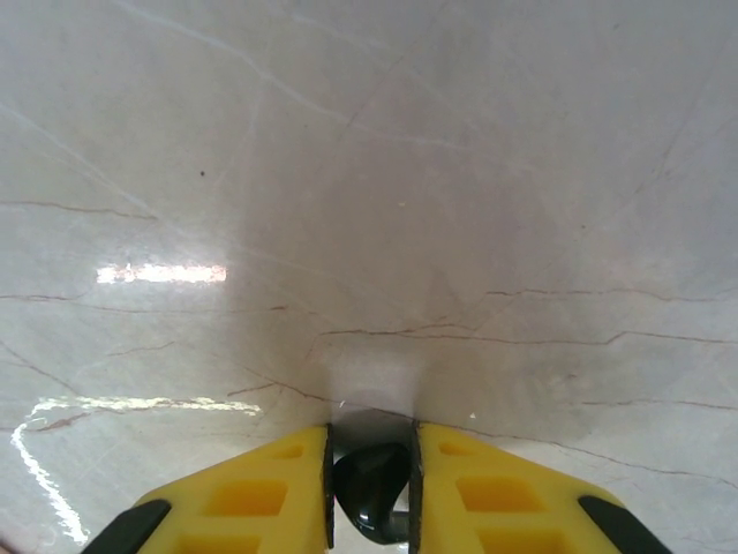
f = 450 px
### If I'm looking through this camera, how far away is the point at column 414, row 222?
About 6.6 cm from the camera.

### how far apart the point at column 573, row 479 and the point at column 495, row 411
Roughly 2.3 cm.

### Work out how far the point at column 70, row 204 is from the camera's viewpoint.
Roughly 6.5 cm from the viewpoint.

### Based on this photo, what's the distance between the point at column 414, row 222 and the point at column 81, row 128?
My estimate is 4.7 cm.

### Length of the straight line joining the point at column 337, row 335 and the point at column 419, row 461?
They're about 2.4 cm apart.

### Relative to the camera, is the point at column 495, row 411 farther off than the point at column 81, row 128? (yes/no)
yes

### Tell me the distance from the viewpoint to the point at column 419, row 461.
The depth is 7.3 cm.

